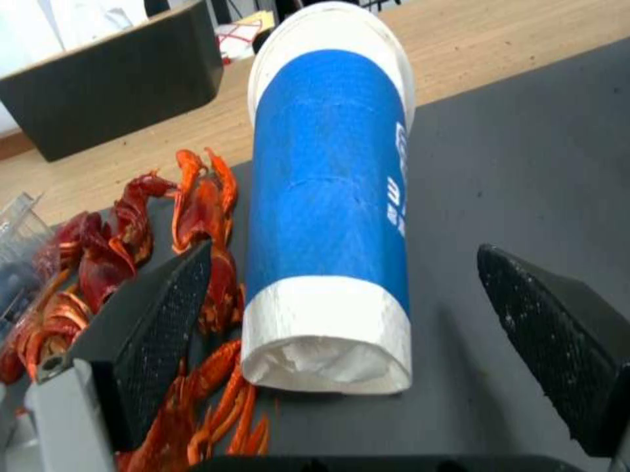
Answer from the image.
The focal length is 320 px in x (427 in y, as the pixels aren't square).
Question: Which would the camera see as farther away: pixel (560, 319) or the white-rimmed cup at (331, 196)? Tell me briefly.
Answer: The white-rimmed cup at (331, 196) is the farther one.

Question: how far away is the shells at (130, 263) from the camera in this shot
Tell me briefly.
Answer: Close to 0.190 m.

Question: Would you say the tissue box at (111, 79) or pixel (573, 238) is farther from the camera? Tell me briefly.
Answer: The tissue box at (111, 79), it's more distant.

